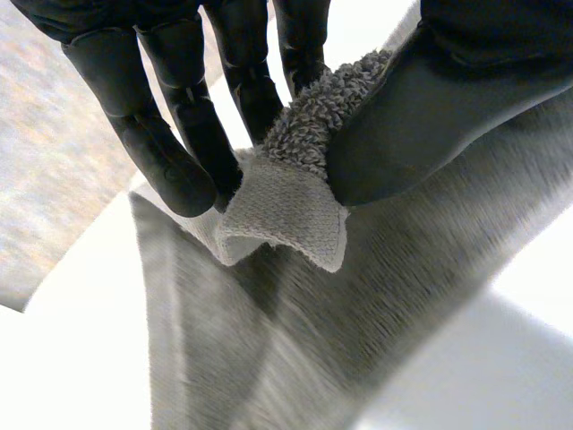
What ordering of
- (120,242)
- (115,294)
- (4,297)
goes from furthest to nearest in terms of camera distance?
(4,297) > (120,242) > (115,294)

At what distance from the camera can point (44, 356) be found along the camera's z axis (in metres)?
0.419

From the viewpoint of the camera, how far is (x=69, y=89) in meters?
0.531

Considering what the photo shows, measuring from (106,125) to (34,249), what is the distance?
0.772 feet

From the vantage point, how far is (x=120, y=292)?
39.5cm

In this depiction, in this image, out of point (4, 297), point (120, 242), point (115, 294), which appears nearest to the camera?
point (115, 294)

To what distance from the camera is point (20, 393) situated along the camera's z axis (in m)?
0.403

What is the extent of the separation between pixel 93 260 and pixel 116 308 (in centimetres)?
15.7

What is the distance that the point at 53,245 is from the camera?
58.5cm

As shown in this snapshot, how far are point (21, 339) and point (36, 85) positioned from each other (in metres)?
0.369

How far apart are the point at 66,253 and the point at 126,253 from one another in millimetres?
227

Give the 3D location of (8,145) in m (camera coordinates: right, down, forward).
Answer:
(-0.413, -0.107, 0.516)

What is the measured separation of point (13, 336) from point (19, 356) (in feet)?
0.224

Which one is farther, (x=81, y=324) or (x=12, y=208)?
(x=12, y=208)

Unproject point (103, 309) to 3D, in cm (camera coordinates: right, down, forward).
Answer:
(-20.8, 10.4, 39.5)

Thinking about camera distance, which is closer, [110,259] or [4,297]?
[110,259]

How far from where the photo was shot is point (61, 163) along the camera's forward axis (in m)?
0.555

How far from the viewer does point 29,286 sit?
584 millimetres

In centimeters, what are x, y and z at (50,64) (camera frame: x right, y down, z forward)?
(-34.8, -22.5, 51.1)

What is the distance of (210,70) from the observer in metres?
0.623

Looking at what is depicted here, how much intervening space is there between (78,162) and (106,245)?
16.9 centimetres

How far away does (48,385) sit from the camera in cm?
37.3

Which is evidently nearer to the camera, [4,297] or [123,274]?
[123,274]
